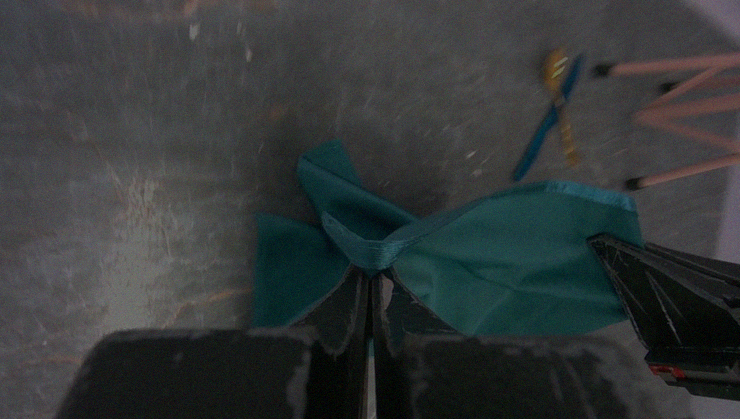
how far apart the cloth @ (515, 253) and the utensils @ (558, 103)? 337 millimeters
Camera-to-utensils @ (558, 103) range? 512 millimeters
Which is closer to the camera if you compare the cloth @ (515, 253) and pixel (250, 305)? the cloth @ (515, 253)
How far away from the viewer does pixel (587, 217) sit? 250 millimeters
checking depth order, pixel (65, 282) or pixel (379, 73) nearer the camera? pixel (65, 282)
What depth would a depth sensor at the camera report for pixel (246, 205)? 355 millimeters
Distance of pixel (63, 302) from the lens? 301 millimeters
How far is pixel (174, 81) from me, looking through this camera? 324 millimeters
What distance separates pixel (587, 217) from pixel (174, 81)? 344 millimeters
